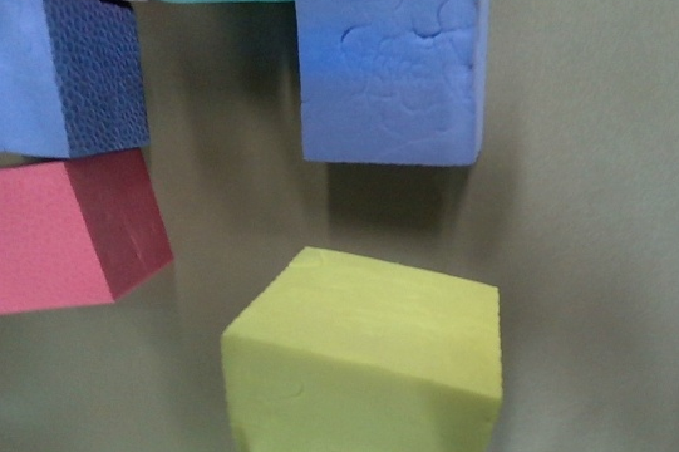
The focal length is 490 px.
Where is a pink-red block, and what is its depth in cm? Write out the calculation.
Location: (58, 231)
Edge pixels: (65, 163), (84, 306)
Apparent size = √((84 - 65)² + (306 - 163)²) = 144 px
True size ≈ 6.0 cm
Distance from the camera = focal length · true size / apparent size = 490 · 6.0 / 144 = 20.4 cm
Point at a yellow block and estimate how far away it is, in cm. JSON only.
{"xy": [368, 403], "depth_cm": 10.5}
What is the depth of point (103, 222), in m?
0.205
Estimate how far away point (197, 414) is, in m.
0.298
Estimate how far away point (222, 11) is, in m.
0.209
